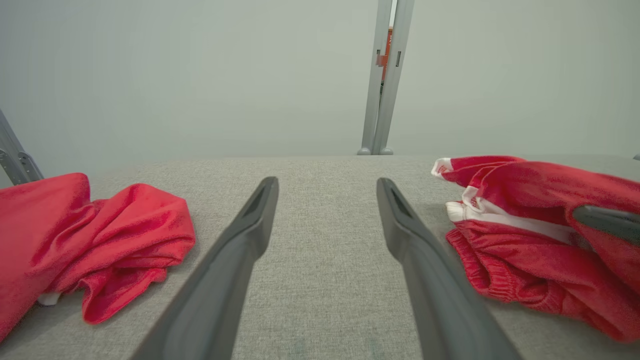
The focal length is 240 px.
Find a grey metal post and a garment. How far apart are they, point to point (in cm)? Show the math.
Grey metal post: at (385, 75), depth ≈ 61.0 cm
Garment: at (530, 270), depth ≈ 16.2 cm
Gap across the image ≈ 31.1 cm
Depth gap = 61.0 − 16.2 = 44.8 cm
Distance = √(gap across the image² + depth gap²) = √(31.1² + 44.8²) = 54.5 cm
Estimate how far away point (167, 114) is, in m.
0.621
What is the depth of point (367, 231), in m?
0.243
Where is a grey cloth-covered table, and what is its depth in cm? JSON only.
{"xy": [325, 280], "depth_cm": 19.8}
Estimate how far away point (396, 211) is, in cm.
8.4
